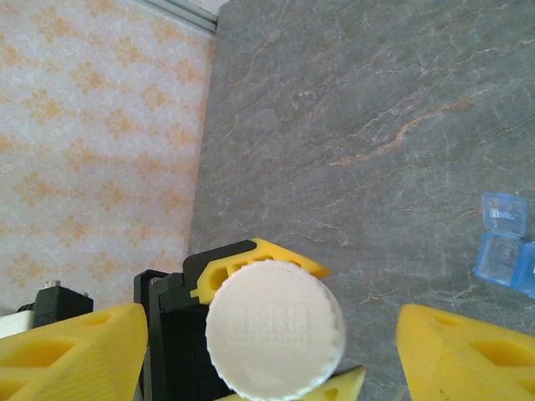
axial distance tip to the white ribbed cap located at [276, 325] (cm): 0.7
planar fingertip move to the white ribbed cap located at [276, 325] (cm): right 0.1 and down 1.0
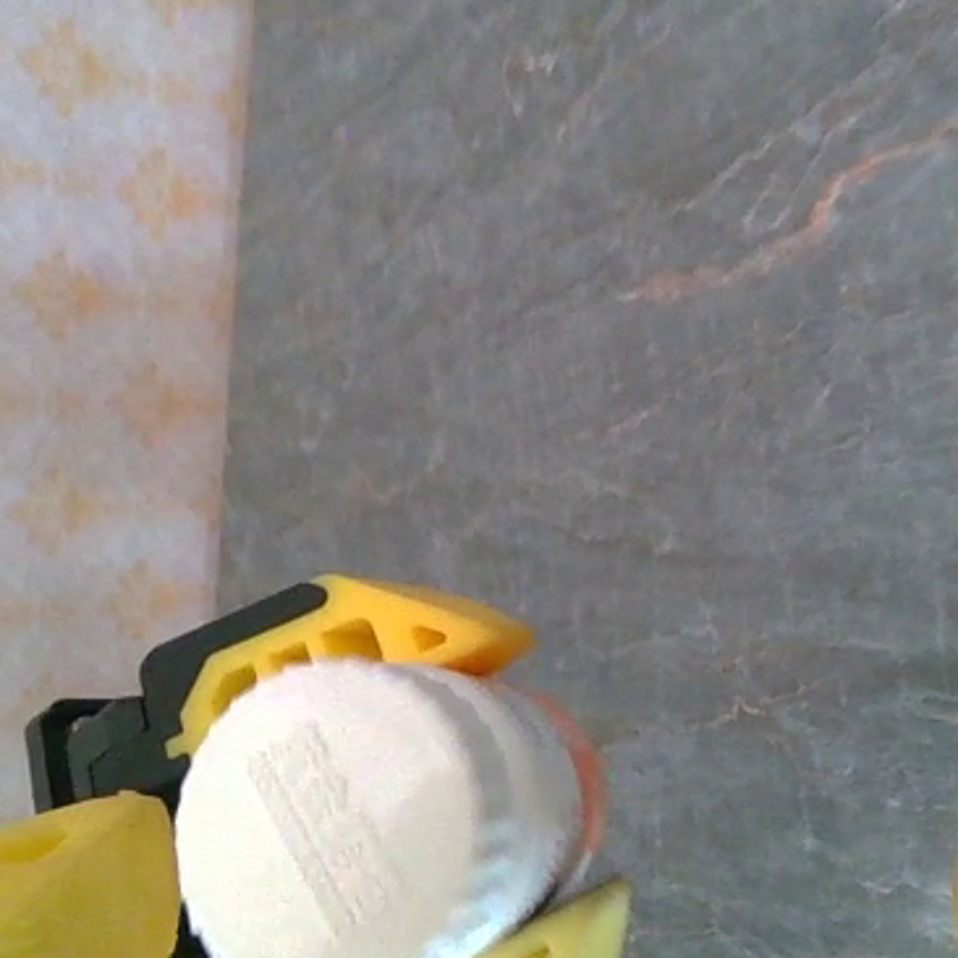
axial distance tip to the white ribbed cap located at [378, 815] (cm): 2.4
